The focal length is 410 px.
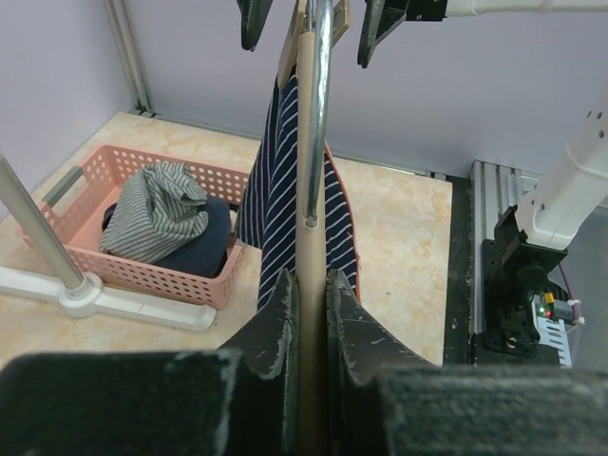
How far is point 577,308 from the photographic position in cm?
58.8

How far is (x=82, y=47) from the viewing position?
74.3cm

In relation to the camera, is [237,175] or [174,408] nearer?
[174,408]

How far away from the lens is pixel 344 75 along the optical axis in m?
0.764

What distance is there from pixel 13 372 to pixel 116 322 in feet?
1.905

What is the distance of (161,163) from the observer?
0.635 meters

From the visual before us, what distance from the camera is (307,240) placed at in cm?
13.9

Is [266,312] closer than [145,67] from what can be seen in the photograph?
Yes

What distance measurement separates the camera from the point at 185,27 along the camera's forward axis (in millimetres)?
787

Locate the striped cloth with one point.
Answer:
[338, 223]

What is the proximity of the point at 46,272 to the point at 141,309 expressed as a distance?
0.173 meters

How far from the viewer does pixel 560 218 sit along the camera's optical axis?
451mm

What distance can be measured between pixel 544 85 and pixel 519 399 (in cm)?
79.6

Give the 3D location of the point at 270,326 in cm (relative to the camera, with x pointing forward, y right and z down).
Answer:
(9.4, -0.8, 2.2)

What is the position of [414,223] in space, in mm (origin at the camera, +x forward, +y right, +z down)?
(700, 190, -7)

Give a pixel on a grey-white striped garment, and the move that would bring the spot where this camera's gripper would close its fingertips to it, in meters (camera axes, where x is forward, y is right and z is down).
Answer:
(156,204), offset (0.402, -0.201, -0.050)

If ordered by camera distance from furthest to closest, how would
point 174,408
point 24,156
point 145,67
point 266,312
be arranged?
point 145,67 → point 24,156 → point 266,312 → point 174,408

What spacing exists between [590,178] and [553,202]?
4.7 cm

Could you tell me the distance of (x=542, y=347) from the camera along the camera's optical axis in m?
0.546
